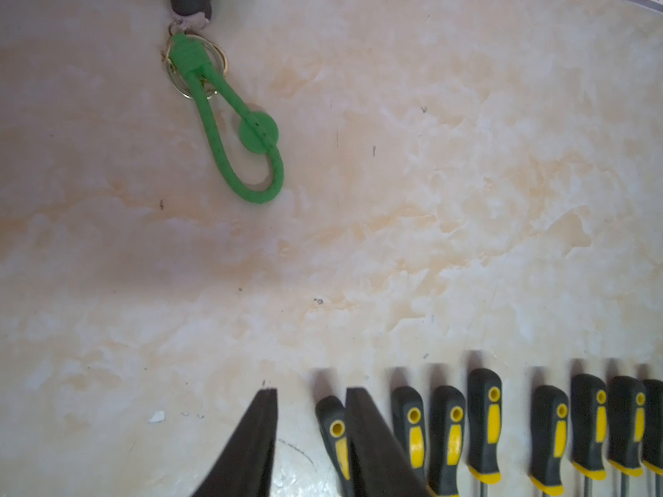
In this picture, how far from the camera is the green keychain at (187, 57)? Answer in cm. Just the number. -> 14.6
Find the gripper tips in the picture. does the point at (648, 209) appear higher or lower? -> higher
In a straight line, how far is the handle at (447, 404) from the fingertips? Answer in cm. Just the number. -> 11.2
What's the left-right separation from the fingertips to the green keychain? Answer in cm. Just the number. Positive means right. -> -6.4
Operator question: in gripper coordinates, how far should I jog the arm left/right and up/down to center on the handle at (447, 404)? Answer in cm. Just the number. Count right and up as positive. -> (8.1, -6.4)
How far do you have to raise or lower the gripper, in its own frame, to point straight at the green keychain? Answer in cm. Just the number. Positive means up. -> 10.4
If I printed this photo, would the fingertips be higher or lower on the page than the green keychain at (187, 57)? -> lower
